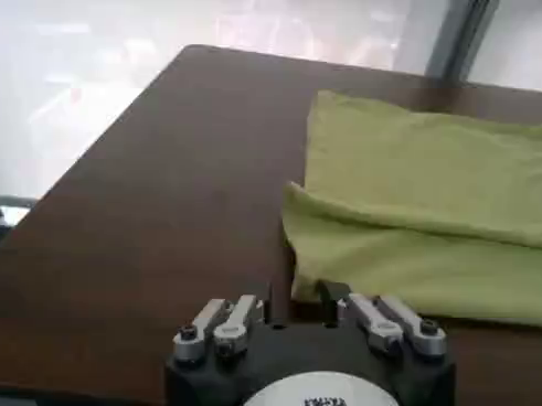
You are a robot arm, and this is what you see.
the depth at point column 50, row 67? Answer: 0.792 metres.
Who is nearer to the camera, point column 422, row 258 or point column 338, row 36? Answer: Point column 422, row 258.
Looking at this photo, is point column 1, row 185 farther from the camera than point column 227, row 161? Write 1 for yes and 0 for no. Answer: 1
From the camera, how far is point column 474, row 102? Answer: 0.621 metres.
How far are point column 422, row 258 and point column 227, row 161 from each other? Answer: 0.231 metres.
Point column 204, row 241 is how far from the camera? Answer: 0.324 metres.
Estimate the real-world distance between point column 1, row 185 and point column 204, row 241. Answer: 0.965 metres.
